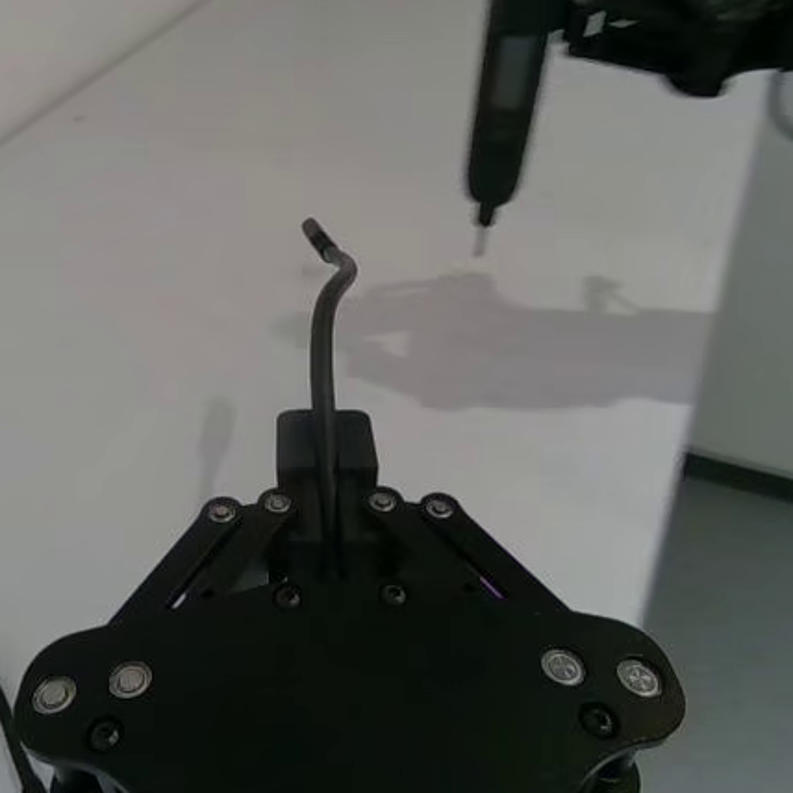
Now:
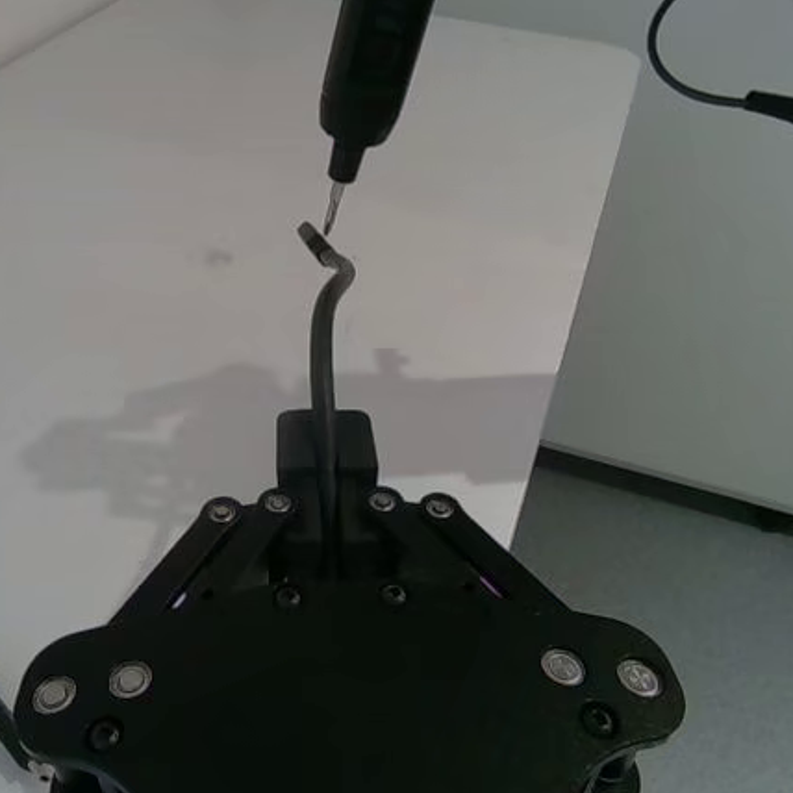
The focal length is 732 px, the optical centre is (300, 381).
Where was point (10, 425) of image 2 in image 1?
[135, 444]
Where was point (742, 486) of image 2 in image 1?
out of view
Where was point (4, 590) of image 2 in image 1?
hidden
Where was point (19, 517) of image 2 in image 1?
[144, 549]
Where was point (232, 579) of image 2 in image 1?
on the gripper
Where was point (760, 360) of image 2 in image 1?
out of view
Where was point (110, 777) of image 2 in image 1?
on the gripper
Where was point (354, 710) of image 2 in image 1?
on the gripper
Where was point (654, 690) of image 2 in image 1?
on the gripper
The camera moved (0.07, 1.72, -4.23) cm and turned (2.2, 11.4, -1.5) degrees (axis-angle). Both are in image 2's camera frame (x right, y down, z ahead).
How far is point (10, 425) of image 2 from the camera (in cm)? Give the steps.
In image 1: (135, 444)
Lens distortion: small
Without the rotation = (135, 444) rotated by (-2.2, -11.4, 1.5) degrees = (-31, 471)
Shift in y = 471 − 425 = 46 px
Pixels from centre = 471 − 381 = 90 px
Depth = (focal length × move down − pixels from centre × move ahead) / shift = (732 × 1.72 − 90 × (-4.23)) / 46 = (1259.04 − (-380.7)) / 46 = 1639.74 / 46 = 35.6 cm
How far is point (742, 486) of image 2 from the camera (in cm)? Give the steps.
In image 1: out of view, so can't triangulate
Estimated depth ≈ 104.6 cm
